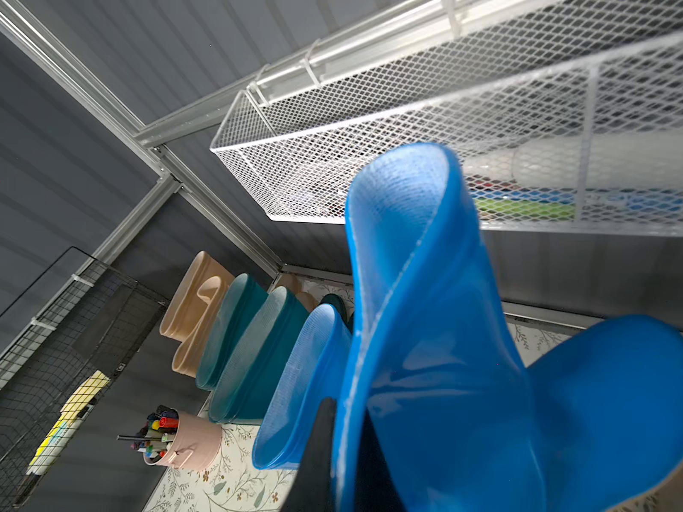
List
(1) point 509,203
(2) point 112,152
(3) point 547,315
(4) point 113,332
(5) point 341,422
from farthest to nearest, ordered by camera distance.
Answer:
(2) point 112,152 > (4) point 113,332 > (3) point 547,315 > (1) point 509,203 > (5) point 341,422

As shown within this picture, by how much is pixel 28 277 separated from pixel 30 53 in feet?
1.172

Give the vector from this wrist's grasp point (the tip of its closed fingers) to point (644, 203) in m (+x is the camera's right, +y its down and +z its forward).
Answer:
(0.170, -0.077, 0.063)

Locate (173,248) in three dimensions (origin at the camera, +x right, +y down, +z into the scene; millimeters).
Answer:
(-407, -18, 704)

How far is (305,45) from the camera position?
30.1cm

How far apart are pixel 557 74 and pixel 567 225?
9.3 cm

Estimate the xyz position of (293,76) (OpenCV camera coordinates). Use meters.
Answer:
(-0.052, -0.183, 0.312)

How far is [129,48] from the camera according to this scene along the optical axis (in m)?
0.429

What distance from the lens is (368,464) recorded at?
0.066 metres

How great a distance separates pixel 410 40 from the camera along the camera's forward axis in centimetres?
23.1

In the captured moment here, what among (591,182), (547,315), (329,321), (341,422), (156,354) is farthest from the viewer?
(156,354)

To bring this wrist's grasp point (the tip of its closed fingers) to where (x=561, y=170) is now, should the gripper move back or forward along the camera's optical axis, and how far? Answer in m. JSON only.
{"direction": "forward", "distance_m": 0.087}

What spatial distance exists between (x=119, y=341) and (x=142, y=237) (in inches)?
8.94

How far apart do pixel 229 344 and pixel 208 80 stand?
0.354 metres

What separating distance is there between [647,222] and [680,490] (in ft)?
1.092

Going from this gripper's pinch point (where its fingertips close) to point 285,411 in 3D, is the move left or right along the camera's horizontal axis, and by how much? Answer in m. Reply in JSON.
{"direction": "left", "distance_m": 0.061}

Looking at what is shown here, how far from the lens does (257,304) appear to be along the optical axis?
46.8cm

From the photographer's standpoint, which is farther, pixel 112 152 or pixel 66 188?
pixel 112 152

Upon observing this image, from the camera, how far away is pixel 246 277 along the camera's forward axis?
1.541ft

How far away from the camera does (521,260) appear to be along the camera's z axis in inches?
16.77

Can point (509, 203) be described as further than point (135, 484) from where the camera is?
No

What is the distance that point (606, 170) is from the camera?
16.5 centimetres

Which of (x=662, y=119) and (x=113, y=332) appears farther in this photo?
(x=113, y=332)

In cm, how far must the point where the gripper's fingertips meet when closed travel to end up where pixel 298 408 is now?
22.9

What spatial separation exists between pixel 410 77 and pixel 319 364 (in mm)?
282

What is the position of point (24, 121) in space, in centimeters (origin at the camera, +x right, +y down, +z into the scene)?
(-54.2, -21.4, 49.5)

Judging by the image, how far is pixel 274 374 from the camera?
0.374 meters
